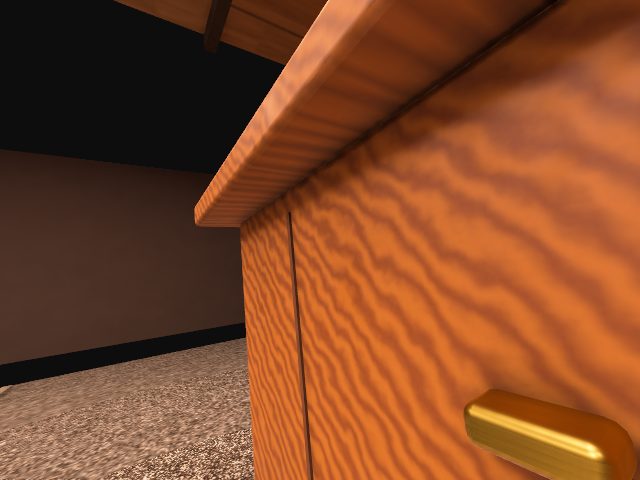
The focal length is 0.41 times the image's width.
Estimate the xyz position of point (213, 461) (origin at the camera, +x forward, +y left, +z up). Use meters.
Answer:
(1.262, 0.486, -1.010)

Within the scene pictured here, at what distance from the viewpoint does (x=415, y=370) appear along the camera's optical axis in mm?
277

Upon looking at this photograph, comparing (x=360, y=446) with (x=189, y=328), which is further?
(x=189, y=328)

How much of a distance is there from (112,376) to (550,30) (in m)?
3.769

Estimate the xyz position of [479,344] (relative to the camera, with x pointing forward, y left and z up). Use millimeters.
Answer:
(225, -130, -85)

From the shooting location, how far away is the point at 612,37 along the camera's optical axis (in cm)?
16.1

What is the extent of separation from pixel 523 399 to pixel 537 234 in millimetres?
116

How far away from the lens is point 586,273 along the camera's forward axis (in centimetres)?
17.1

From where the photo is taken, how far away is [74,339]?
442.7 cm

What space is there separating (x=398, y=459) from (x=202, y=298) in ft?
19.246

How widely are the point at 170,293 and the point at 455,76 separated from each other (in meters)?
5.940

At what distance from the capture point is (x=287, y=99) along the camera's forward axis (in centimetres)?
28.8

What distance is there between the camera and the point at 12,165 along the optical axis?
437.4cm

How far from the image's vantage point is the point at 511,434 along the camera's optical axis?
171mm

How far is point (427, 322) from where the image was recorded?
0.265 metres

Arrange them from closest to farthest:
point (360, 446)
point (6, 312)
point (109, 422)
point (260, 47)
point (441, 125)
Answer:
point (441, 125), point (360, 446), point (109, 422), point (260, 47), point (6, 312)

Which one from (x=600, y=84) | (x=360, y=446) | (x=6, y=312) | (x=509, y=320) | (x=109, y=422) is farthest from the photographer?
(x=6, y=312)

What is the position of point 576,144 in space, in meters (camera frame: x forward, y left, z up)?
(0.174, -0.162, 0.060)

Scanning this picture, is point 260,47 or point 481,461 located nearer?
point 481,461

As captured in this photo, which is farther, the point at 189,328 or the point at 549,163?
the point at 189,328

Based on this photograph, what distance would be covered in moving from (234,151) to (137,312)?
5.648 m

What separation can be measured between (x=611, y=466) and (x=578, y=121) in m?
0.191

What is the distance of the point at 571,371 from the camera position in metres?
0.177
